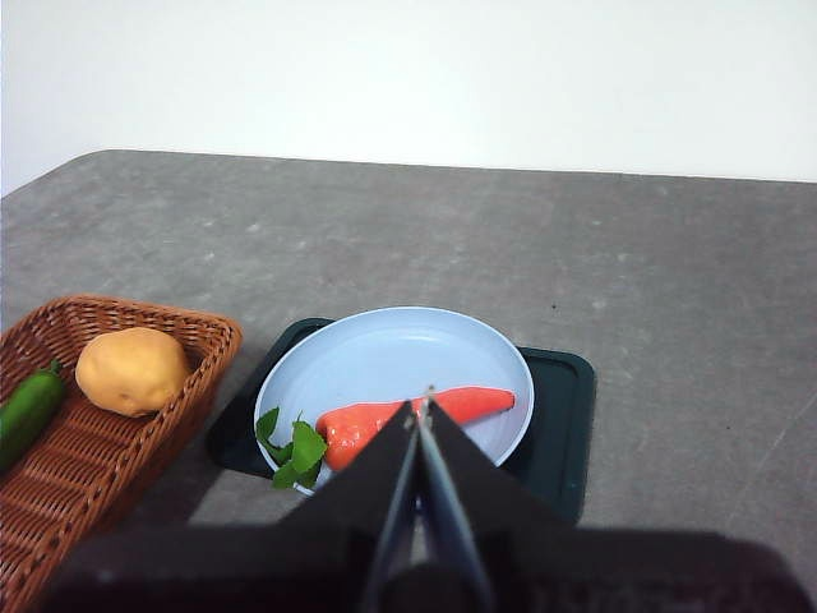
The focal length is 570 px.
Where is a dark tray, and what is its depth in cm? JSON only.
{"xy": [549, 460], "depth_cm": 38.6}
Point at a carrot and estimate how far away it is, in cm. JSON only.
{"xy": [347, 428], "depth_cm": 36.9}
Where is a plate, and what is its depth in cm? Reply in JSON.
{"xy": [384, 354], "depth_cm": 47.3}
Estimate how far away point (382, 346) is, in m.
0.48
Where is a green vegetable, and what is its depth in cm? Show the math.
Position in the image: (29, 409)
Edge pixels: (8, 400), (44, 429)
Apparent size = √((44 - 8)² + (429 - 400)²) = 46 px
Physical size ≈ 3.2 cm
Depth = focal length · physical size / apparent size = 570 · 3.2 / 46 = 39.7 cm
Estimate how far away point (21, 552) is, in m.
0.36
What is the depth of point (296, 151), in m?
0.85
